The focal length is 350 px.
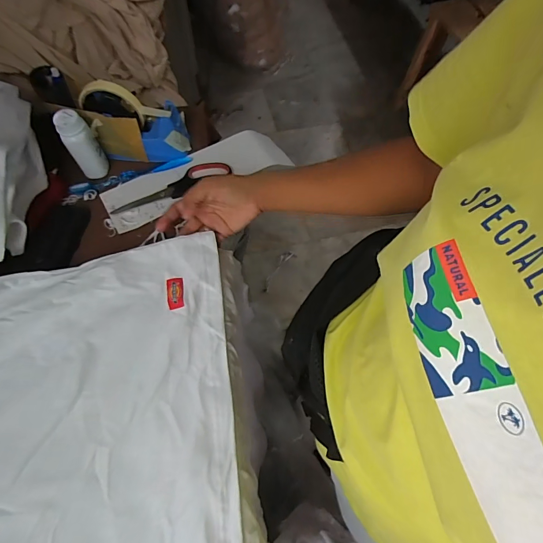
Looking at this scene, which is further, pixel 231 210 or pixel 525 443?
pixel 231 210

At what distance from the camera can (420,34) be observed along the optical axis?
5.617ft

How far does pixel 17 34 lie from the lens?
1.585 feet

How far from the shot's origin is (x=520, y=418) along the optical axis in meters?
0.158

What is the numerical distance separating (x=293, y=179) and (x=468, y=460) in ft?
1.139

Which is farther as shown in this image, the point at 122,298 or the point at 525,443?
the point at 122,298

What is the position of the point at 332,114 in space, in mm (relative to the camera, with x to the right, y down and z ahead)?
(287, -745, 1667)

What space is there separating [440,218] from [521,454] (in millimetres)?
120

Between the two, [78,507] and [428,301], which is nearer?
[428,301]

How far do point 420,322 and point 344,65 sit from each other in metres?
1.943

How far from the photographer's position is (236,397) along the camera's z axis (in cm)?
45.0

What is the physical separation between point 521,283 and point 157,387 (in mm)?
375

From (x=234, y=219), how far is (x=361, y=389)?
0.279 meters

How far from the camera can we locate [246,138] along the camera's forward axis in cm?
58.3

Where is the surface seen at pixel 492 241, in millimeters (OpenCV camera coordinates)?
(113, -15, 181)

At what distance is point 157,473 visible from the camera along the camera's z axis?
377 millimetres

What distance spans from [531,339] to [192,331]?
1.167 feet

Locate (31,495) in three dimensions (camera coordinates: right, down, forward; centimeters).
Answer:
(-23.7, 22.1, 34.6)

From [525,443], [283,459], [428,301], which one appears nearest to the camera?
[525,443]

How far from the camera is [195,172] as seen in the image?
548 mm

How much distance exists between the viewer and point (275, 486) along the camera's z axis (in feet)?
2.616

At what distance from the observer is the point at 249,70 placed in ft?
5.696

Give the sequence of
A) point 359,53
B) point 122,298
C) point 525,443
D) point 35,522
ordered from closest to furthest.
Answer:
point 525,443 → point 35,522 → point 122,298 → point 359,53
